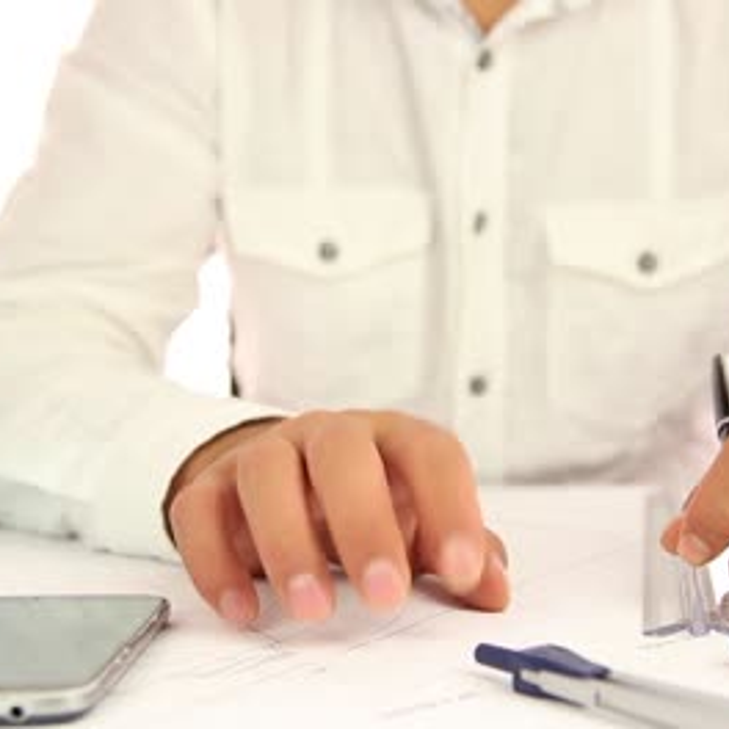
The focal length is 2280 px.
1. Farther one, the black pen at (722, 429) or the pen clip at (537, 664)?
the black pen
